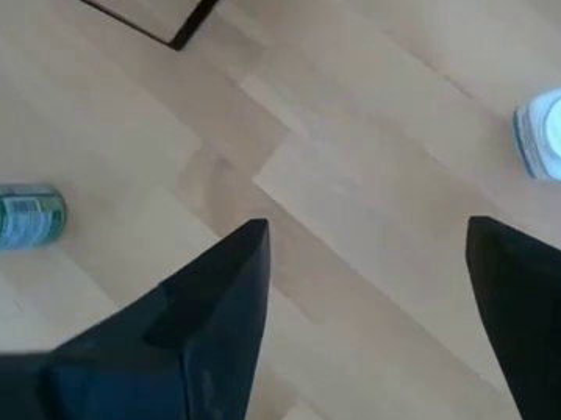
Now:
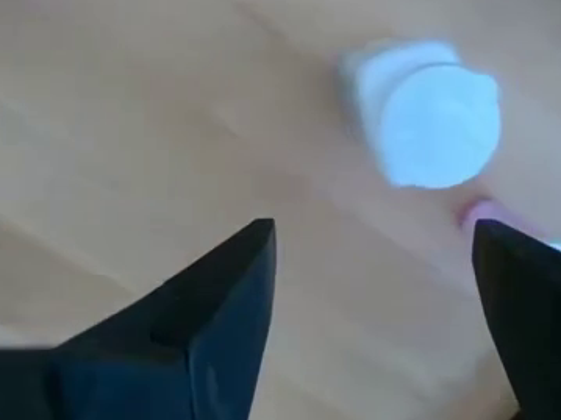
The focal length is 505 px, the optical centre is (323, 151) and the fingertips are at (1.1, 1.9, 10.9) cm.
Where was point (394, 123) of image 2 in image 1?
[549, 135]
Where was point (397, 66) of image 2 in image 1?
[551, 97]
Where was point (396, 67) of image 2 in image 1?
[550, 98]
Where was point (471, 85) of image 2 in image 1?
out of view
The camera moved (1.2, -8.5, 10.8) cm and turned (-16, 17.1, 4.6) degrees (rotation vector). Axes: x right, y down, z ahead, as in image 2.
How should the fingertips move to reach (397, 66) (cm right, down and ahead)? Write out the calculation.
In image 1: (551, 97)
Lens distortion: small
Without the rotation = (551, 97) rotated by (16, -17.1, -4.6) degrees = (385, -56)
Shift in y = -56 - 66 = -122 px
Pixels from centre = -56 - 151 = -207 px
Depth = (focal length * move down - pixels from centre * move ahead) / shift = (505 * (-8.5) - (-207) * 10.8) / (-122) = (-4292.5 - (-2235.6)) / (-122) = -2056.9 / (-122) = 16.9 cm
Right of the camera = (x - centre x) * depth / focal length = (397 - 323) * 16.9 / 505 = 2.5 cm
Down from the camera = (y - centre y) * depth / focal length = (66 - 151) * 16.9 / 505 = -2.8 cm
From the fingertips = (right, down, depth) - fingertips = (2.5, -2.8, 16.9) - (1.1, 1.9, 10.9) = (1.4, -4.7, 6.0) cm
Between the fingers? no
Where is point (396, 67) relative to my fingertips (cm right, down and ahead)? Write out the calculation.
In image 1: (550, 98)
Lens distortion: small
Without the rotation = (550, 98) rotated by (16, -17.1, -4.6) degrees = (385, -55)
Shift in y = -55 - 67 = -122 px
Pixels from centre = -55 - 151 = -206 px
Depth = (focal length * move down - pixels from centre * move ahead) / shift = (505 * (-8.5) - (-206) * 10.8) / (-122) = (-4292.5 - (-2224.8)) / (-122) = -2067.7 / (-122) = 16.9 cm
Right of the camera = (x - centre x) * depth / focal length = (396 - 323) * 16.9 / 505 = 2.4 cm
Down from the camera = (y - centre y) * depth / focal length = (67 - 151) * 16.9 / 505 = -2.8 cm
From the fingertips = (right, down, depth) - fingertips = (2.4, -2.8, 16.9) - (1.1, 1.9, 10.9) = (1.3, -4.7, 6.0) cm
Between the fingers? no
